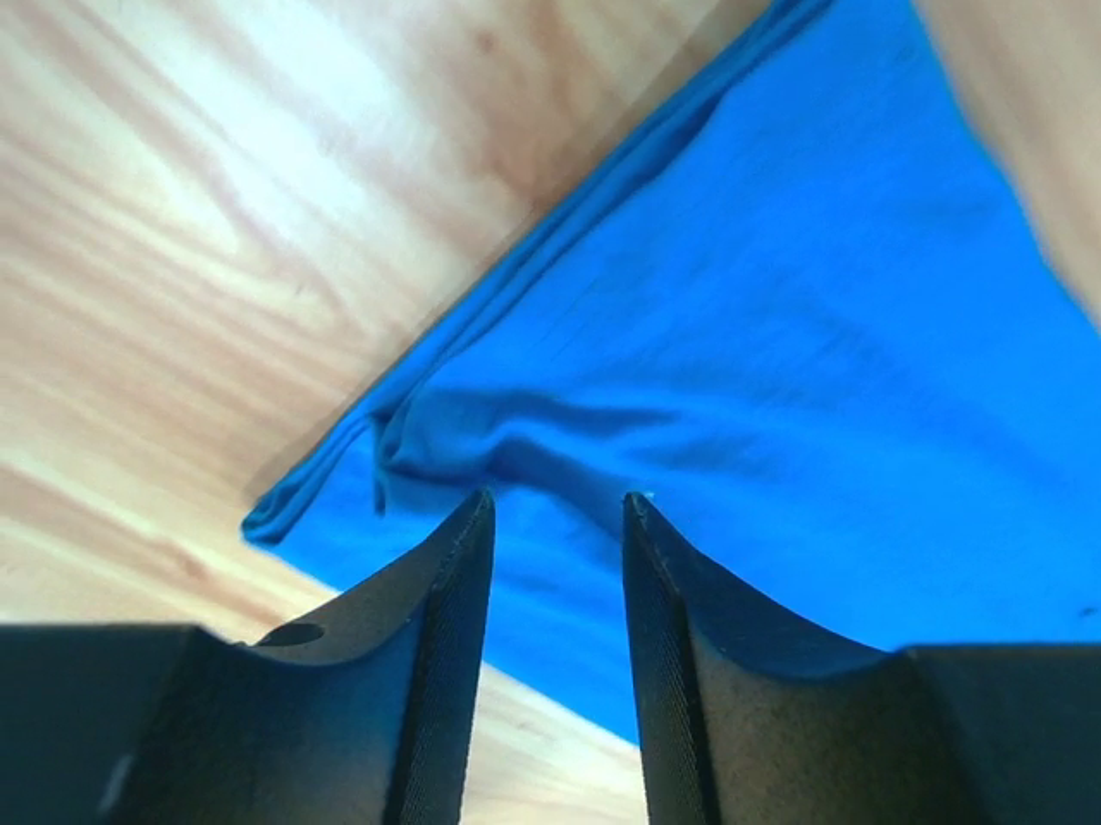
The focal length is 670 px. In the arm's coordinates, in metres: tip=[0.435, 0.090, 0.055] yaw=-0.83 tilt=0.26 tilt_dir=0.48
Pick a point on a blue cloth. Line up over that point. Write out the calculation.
Blue cloth: pixel (793, 325)
Where the gripper would land: (549, 419)
Gap right in the picture ≈ 0.061 m
Gap up in the picture ≈ 0.025 m
Picture right, in the arm's axes = (cos(yaw), sin(yaw)) = (cos(-0.83), sin(-0.83)) = (0.675, -0.738)
Picture up, in the arm's axes = (-sin(yaw), cos(yaw)) = (0.738, 0.675)
Move = gap right * picture right + gap up * picture up = 0.061 * (0.675, -0.738) + 0.025 * (0.738, 0.675) = (0.060, -0.028) m
New position = tip + move = (0.435, 0.090) + (0.060, -0.028) = (0.495, 0.062) m
Length of the move = sqrt(0.060^2 + (-0.028)^2) = 0.066 m
Lined up to begin with (within 0.02 m)? 0.066 >= 0.02, so no
